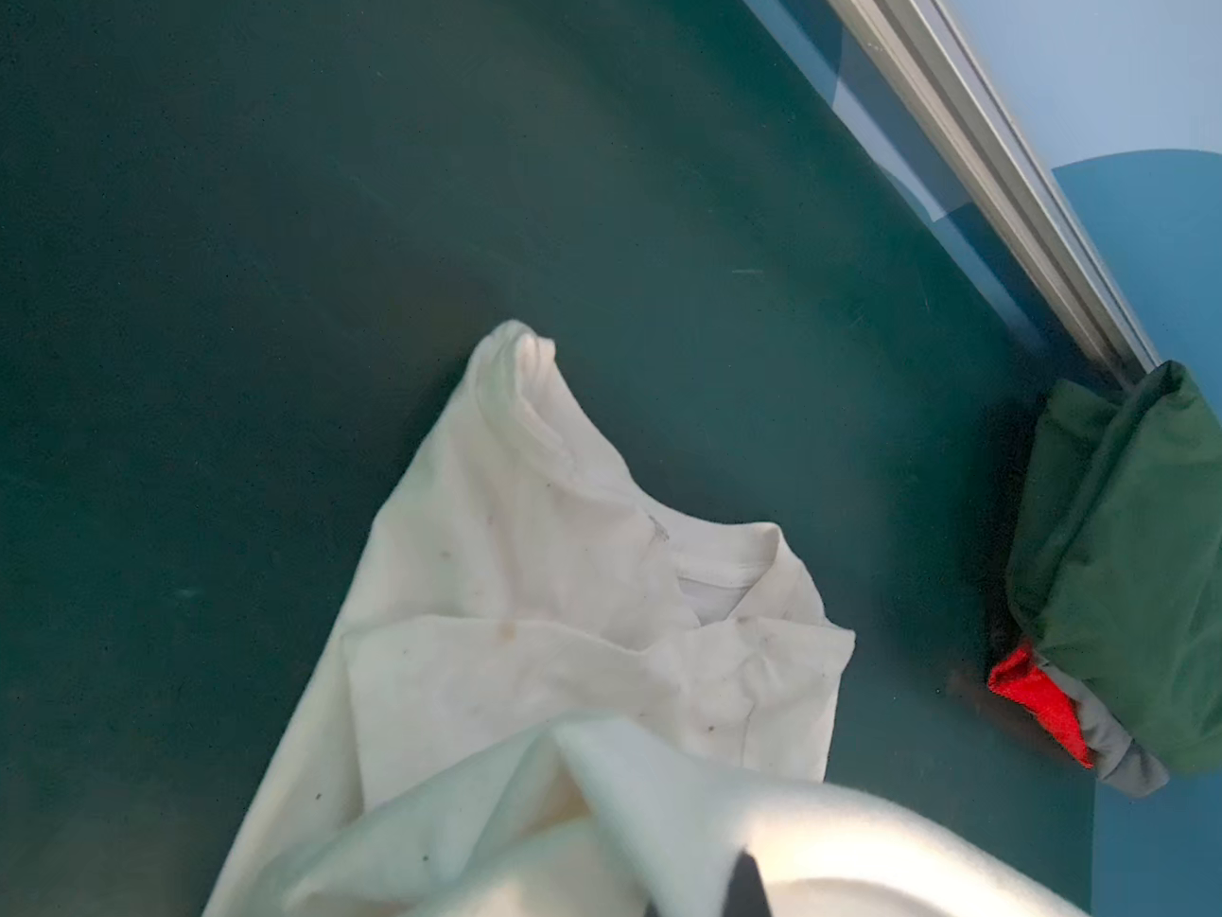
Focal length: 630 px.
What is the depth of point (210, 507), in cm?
18.1
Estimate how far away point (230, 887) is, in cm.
17.8
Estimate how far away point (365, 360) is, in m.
0.21
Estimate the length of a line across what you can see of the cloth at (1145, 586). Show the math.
True size: about 30.9 cm
Endpoints: (1058, 383), (1220, 762)
Size in pixels = sqrt((1220 - 1058)^2 + (762 - 383)^2) = 412 px
